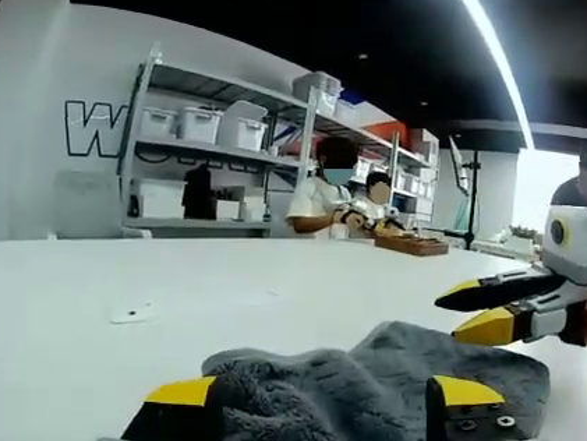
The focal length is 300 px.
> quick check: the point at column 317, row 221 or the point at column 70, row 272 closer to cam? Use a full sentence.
Of the point at column 317, row 221 and the point at column 70, row 272, the shallower in depth is the point at column 70, row 272.
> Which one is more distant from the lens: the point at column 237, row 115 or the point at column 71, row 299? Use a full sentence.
For the point at column 237, row 115 versus the point at column 71, row 299, the deeper object is the point at column 237, row 115.
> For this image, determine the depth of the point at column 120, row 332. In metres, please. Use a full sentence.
The point at column 120, row 332 has a depth from the camera of 0.27 m.
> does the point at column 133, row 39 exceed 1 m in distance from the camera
Yep
